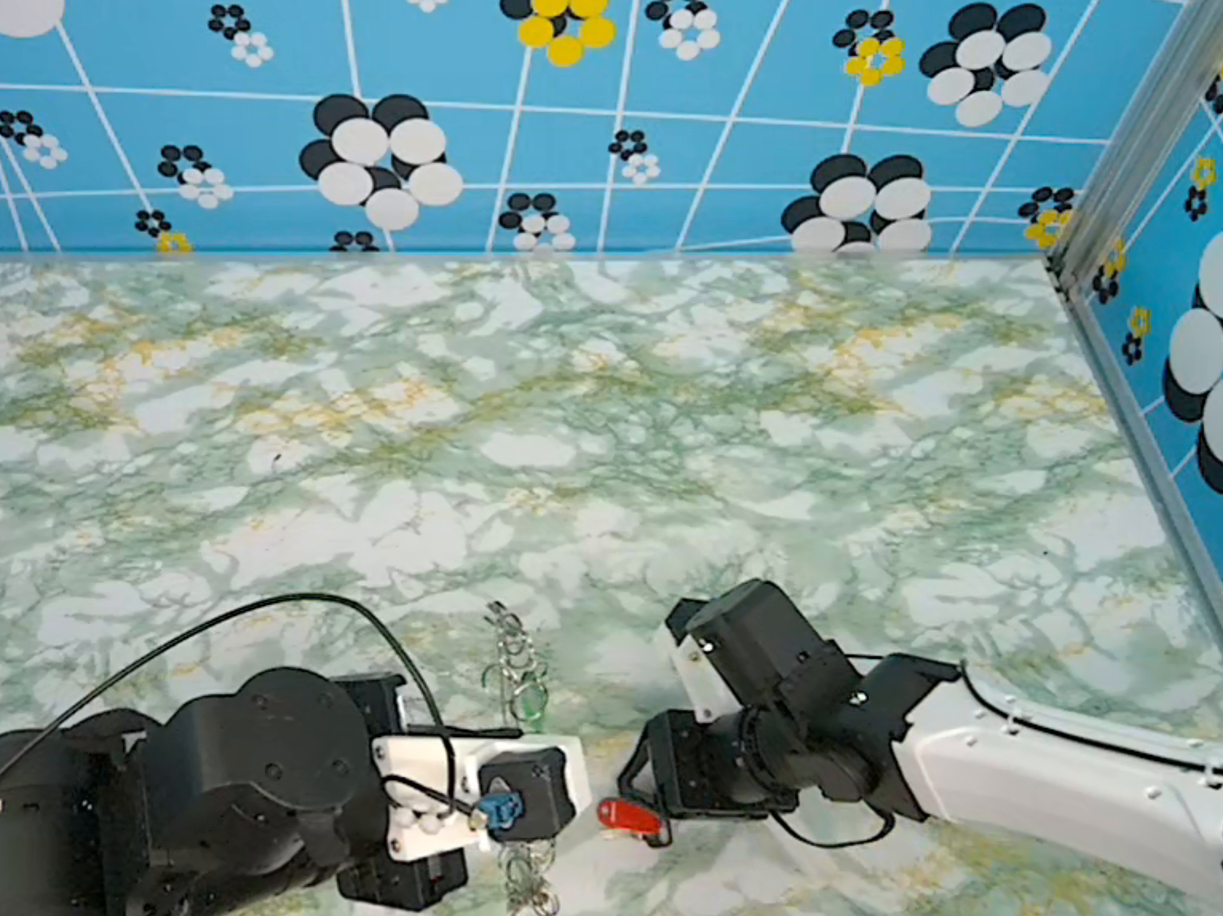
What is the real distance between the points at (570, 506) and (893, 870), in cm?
37.2
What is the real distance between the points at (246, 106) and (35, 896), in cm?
83.3
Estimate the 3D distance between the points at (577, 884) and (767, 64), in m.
0.72
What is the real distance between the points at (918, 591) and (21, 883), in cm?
79.2
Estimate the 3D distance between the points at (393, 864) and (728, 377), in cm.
70.6
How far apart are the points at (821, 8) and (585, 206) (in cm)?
29.9
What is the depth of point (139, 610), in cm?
97.7
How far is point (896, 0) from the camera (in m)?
1.03
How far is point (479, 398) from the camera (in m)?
1.11
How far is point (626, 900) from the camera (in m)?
0.83
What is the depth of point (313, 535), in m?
1.03
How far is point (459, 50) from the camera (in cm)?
108.1
